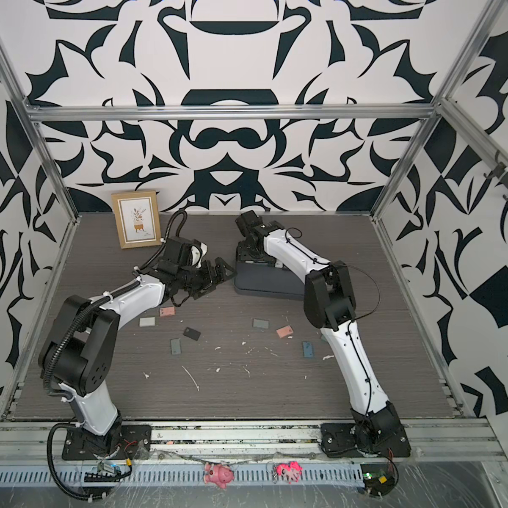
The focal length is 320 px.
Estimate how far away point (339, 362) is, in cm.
69.6
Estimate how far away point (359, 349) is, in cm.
67.2
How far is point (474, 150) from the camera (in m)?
0.785
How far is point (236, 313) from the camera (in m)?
0.974
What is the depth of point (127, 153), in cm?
107.1
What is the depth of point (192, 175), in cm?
113.8
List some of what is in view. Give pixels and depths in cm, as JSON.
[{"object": "pink eraser", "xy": [281, 332], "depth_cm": 92.7}, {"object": "grey eraser", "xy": [175, 343], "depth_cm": 90.1}, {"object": "black eraser", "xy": [191, 333], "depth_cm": 93.0}, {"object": "wooden picture frame", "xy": [138, 219], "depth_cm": 108.1}, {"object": "blue eraser", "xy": [307, 346], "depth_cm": 89.5}]
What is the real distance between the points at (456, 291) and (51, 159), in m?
1.285
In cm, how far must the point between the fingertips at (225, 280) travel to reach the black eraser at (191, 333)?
18.8
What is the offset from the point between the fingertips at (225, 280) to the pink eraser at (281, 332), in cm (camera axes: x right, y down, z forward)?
16.3, 15.4, 2.9
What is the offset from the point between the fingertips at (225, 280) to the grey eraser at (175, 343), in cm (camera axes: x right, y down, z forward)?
-14.1, 17.9, 0.4
